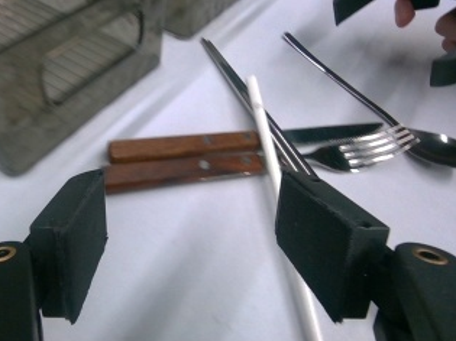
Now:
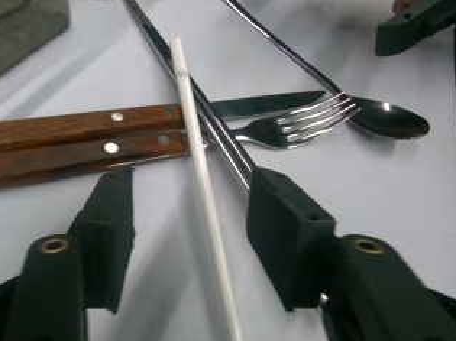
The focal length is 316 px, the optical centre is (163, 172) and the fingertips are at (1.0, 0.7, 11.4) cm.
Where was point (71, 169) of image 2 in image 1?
[173, 180]
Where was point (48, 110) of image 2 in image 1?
[149, 132]
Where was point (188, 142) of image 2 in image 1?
[266, 163]
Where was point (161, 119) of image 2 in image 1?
[242, 143]
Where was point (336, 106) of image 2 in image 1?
[394, 136]
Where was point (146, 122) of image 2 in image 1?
[230, 145]
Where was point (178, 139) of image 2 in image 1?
[257, 160]
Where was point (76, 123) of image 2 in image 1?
[175, 144]
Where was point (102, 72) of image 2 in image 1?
[188, 103]
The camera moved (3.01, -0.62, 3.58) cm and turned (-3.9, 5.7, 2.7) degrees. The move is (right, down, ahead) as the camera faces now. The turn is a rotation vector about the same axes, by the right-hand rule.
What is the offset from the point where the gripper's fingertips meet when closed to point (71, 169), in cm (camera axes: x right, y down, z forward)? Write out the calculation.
In image 1: (173, 180)
Lens distortion: small
Corrected for the turn = (173, 180) rotated by (3.9, -5.7, -2.7) degrees = (141, 159)
Shift in x = 141 - 71 = 70 px
Pixels from centre = 141 - 163 = -22 px
Depth = (focal length * move right - pixels from centre * move ahead) / shift = (316 * 3.01 - (-22) * 3.58) / 70 = (951.16 - (-78.76)) / 70 = 1029.92 / 70 = 14.7 cm
Right of the camera = (x - centre x) * depth / focal length = (71 - 163) * 14.7 / 316 = -4.3 cm
Down from the camera = (y - centre y) * depth / focal length = (169 - 172) * 14.7 / 316 = -0.1 cm
From the fingertips = (right, down, depth) - fingertips = (-4.3, -0.1, 14.7) - (1.0, 0.7, 11.4) = (-5.3, -0.8, 3.3) cm
Between the fingers? no
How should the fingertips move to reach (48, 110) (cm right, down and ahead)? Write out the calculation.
In image 1: (149, 132)
Lens distortion: small
Corrected for the turn = (149, 132) rotated by (3.9, -5.7, -2.7) degrees = (114, 111)
Shift in x = 114 - 48 = 66 px
Pixels from centre = 114 - 163 = -49 px
Depth = (focal length * move right - pixels from centre * move ahead) / shift = (316 * 3.01 - (-49) * 3.58) / 66 = (951.16 - (-175.42)) / 66 = 1126.58 / 66 = 17.1 cm
Right of the camera = (x - centre x) * depth / focal length = (48 - 163) * 17.1 / 316 = -6.2 cm
Down from the camera = (y - centre y) * depth / focal length = (110 - 172) * 17.1 / 316 = -3.4 cm
From the fingertips = (right, down, depth) - fingertips = (-6.2, -3.4, 17.1) - (1.0, 0.7, 11.4) = (-7.2, -4.1, 5.7) cm
Between the fingers? no
